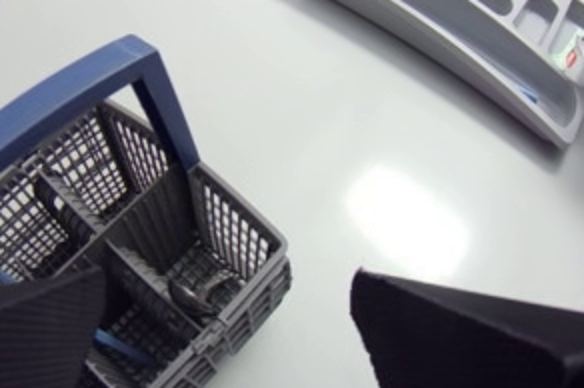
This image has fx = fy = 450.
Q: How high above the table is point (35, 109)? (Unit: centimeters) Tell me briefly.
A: Its height is 21.5 cm.
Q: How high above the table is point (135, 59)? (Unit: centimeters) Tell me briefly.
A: It's 20.8 cm up.
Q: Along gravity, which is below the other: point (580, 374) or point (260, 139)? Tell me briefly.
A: It's point (260, 139).
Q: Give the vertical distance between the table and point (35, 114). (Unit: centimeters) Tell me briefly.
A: It's 21.5 cm up.
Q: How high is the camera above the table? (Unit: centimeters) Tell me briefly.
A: The camera is at 32.2 cm.
